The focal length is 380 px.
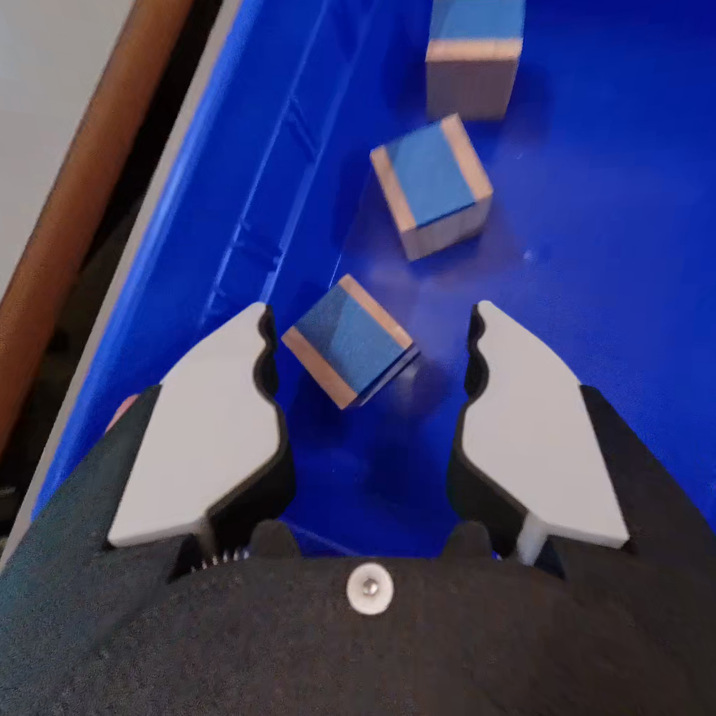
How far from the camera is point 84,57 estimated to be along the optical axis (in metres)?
0.20

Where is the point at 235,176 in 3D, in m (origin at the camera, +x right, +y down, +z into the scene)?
(-0.037, -0.056, 0.115)

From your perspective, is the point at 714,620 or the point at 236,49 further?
the point at 236,49

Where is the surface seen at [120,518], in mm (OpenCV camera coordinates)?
(-38, 25, 66)

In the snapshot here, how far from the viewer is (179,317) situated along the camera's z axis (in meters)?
0.11

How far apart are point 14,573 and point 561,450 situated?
90mm

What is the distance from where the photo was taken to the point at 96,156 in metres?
0.21

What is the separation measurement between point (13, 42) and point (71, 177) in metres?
0.10

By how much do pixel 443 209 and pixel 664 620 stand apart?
13.2cm

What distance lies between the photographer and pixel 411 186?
14.9cm

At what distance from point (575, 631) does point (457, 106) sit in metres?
0.20

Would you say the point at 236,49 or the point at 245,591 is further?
the point at 236,49

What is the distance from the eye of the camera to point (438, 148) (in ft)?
0.48

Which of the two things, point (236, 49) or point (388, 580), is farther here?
point (236, 49)

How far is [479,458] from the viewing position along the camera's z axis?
7.3cm

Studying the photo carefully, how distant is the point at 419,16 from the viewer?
0.610 ft

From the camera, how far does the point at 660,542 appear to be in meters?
0.06

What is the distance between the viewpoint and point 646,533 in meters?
0.06

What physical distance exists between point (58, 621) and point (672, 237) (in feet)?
0.75

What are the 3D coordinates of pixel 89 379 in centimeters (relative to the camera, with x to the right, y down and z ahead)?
(-6.6, 0.4, 9.9)

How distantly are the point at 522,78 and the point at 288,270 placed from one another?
15.8 cm
